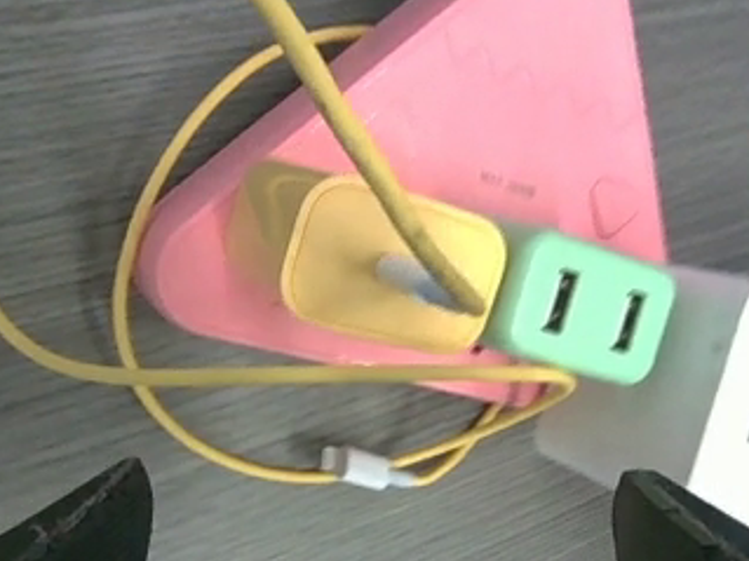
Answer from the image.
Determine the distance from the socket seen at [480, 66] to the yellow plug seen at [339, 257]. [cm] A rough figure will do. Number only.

7

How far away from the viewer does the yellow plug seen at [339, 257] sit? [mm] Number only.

159

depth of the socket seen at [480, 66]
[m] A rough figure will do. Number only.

0.21

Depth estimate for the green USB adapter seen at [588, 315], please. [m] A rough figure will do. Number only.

0.18

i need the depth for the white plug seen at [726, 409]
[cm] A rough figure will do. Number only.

19

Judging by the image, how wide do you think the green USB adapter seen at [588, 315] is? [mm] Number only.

24

